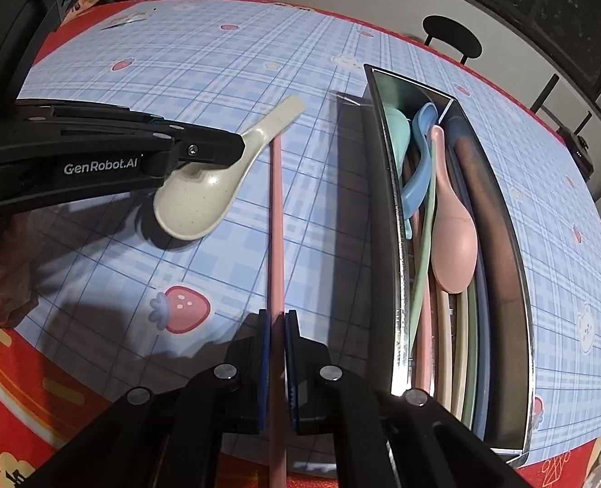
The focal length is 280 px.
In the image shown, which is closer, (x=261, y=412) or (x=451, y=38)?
(x=261, y=412)

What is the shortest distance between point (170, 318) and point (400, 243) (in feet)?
0.364

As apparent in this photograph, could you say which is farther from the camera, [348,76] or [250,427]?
[348,76]

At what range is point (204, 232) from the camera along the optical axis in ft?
0.440

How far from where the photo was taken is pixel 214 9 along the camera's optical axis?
33.9 cm

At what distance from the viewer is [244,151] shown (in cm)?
15.5

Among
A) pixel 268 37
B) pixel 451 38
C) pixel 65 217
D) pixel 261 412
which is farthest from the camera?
pixel 451 38

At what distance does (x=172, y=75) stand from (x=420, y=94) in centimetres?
23.3

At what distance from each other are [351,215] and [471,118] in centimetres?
26.4

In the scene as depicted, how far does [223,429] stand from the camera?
0.063m

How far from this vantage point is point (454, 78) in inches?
13.73

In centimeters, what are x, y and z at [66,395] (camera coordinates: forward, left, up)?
(8.7, 11.5, -7.7)

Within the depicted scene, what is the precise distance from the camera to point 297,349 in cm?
9.4

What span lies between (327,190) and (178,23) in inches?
14.66

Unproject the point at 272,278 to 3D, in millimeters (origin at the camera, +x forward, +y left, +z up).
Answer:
(139, 14, -17)

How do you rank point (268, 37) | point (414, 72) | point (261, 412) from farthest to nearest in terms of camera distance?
point (414, 72) > point (268, 37) > point (261, 412)

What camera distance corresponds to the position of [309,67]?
0.256 m

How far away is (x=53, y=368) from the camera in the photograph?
0.091 metres

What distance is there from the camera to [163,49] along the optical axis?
0.798 feet

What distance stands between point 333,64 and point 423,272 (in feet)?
0.829

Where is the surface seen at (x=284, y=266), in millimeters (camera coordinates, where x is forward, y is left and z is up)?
(145, 8, -11)

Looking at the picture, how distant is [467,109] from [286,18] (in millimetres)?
305

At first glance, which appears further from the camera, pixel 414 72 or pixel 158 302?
pixel 414 72
